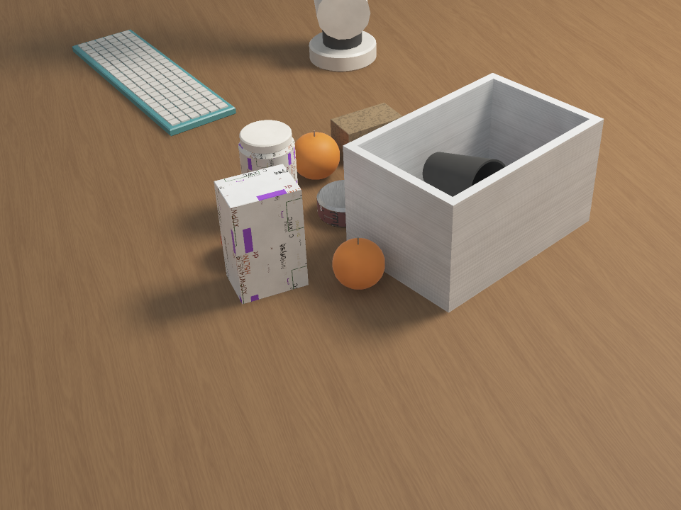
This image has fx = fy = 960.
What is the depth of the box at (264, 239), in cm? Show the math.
Actual size ~ 17.1 cm
Endpoints: (255, 170), (272, 295)
Apparent size = sqrt((272 - 255)**2 + (295 - 170)**2) = 126 px
Distance = focal length * actual size / apparent size = 960 * 17.1 / 126 = 130.3 cm
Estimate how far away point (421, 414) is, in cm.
112.0
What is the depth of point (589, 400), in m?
1.128
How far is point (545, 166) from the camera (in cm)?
126.5
